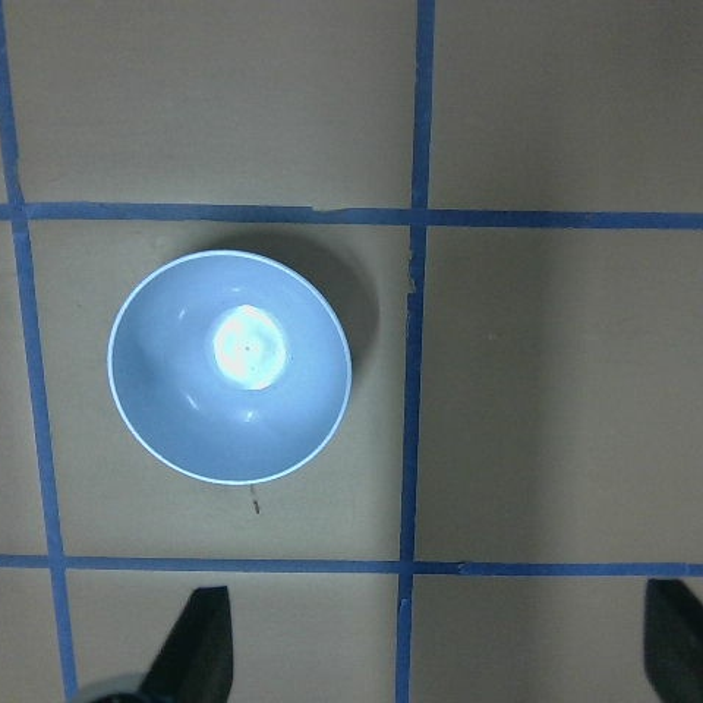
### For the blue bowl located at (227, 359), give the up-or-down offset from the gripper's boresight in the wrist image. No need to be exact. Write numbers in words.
twenty-four millimetres up

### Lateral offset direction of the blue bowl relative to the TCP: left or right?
left

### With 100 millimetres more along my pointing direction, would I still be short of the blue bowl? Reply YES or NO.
YES

